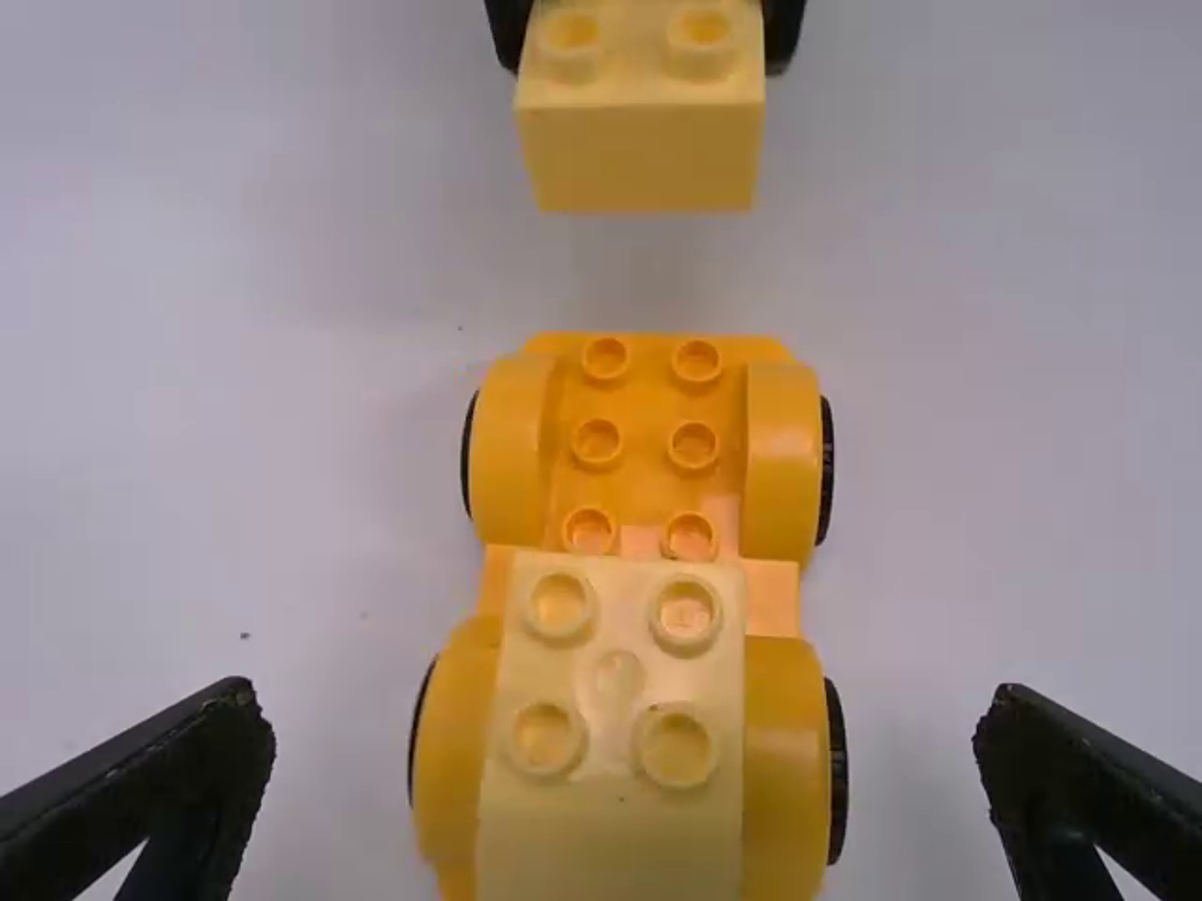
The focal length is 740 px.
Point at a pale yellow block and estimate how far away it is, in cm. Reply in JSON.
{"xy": [615, 826], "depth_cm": 8.6}
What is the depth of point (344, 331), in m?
0.164
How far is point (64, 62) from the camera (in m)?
0.210
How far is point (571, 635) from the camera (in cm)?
9.3
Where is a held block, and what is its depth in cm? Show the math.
Location: (641, 152)
Edge pixels: (513, 106), (765, 106)
Apparent span = 765 - 513 = 252 px
Real span ≈ 3.1 cm
Distance from the camera = focal length × real span / apparent span = 740 × 3.1 / 252 = 9.1 cm
